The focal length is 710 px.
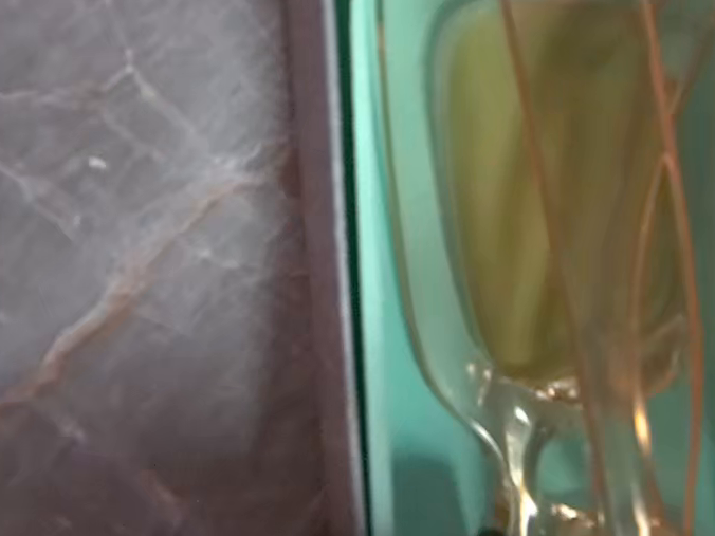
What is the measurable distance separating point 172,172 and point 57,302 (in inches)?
0.83

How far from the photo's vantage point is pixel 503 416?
0.106 meters

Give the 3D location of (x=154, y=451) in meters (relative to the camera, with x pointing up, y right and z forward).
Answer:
(-0.022, -0.026, 0.100)

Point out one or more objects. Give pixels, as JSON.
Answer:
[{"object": "yellow-lensed glasses", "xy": [561, 176]}]

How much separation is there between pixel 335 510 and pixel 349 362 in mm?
20

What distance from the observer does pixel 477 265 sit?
0.103 m

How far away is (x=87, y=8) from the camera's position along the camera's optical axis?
9.2 centimetres

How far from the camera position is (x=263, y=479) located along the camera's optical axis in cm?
10.3

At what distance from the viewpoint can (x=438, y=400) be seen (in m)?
0.104

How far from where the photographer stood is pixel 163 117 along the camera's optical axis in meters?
0.095

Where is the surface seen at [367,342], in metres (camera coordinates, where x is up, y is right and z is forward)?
(-0.009, 0.002, 0.100)

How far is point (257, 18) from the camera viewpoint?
0.095 m

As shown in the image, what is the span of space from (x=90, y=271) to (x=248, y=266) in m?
0.020

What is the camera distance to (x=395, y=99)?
9.8 cm
